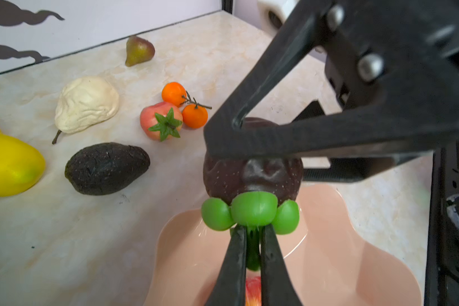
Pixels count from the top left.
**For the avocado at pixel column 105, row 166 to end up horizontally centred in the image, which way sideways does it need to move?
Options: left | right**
right

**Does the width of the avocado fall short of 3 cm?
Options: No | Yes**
No

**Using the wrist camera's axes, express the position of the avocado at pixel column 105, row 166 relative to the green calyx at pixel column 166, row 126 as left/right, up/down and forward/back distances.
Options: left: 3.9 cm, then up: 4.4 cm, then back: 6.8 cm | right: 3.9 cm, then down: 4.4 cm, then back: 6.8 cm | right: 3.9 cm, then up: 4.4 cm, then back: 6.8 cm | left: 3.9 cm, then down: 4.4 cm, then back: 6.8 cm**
left: 3.9 cm, then down: 4.4 cm, then back: 6.8 cm

